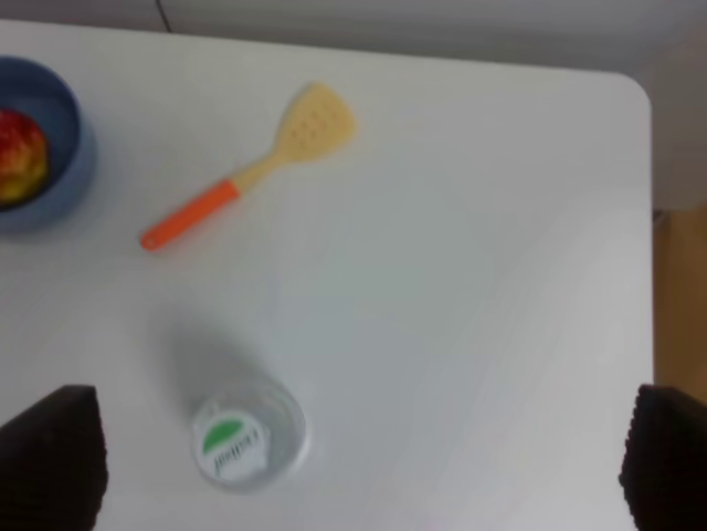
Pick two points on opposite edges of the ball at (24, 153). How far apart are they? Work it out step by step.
Physical size ≈ 5.6 cm
Endpoints: (24, 116), (24, 199)
Size in pixels = 199 - 116 = 83 px
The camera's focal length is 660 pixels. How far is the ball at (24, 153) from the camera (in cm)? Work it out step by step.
Depth = focal length · physical size / size in pixels = 660 · 5.6 / 83 = 44.5 cm
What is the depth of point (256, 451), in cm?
31.7
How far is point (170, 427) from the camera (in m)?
0.461
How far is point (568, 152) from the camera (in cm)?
51.9
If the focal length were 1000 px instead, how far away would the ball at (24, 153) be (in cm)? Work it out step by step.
Depth = focal length · physical size / size in pixels = 1000 · 5.6 / 83 = 67.5 cm
